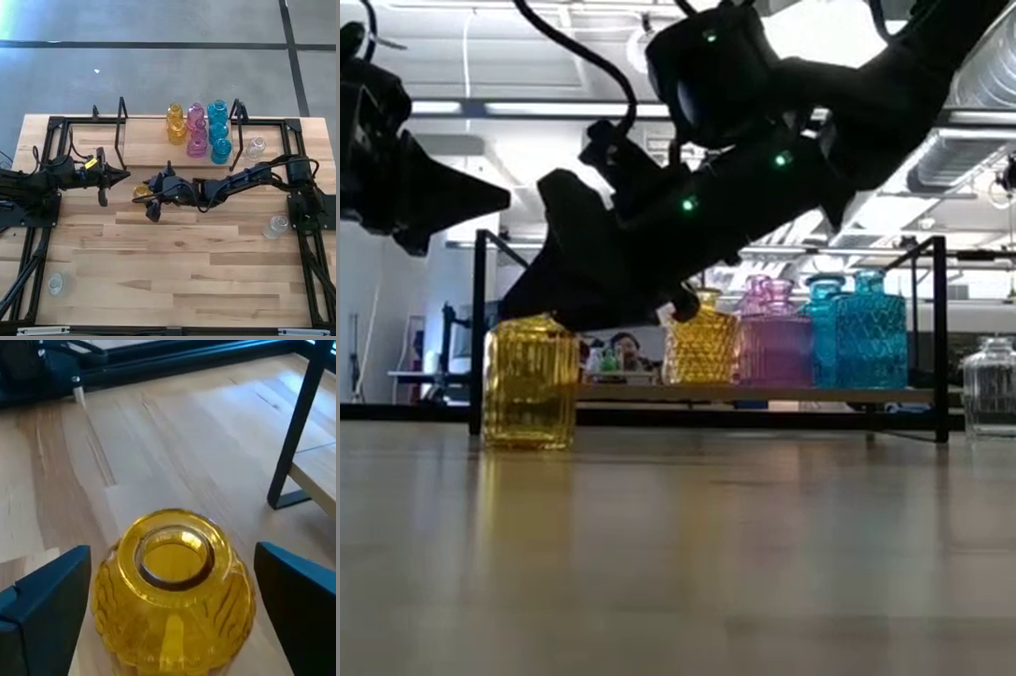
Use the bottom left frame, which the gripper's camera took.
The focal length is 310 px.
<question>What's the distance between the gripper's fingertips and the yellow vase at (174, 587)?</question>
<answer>2.0 centimeters</answer>
